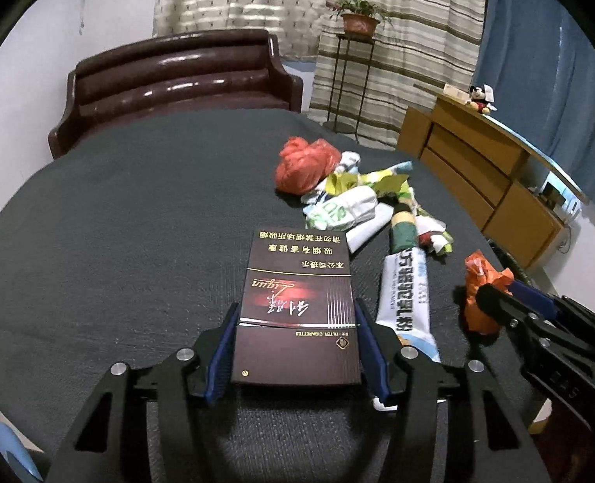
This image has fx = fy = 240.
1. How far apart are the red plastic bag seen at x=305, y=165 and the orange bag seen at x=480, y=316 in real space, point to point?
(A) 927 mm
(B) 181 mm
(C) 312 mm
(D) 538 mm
B
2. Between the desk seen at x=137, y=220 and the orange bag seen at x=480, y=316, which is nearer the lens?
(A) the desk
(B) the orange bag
B
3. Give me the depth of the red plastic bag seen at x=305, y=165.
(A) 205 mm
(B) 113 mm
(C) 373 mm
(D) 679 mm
A
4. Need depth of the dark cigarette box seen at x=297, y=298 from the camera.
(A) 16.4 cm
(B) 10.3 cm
B
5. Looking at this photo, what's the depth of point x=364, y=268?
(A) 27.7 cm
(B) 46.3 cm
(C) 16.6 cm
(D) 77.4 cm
C
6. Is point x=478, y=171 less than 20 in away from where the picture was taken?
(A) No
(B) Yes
A
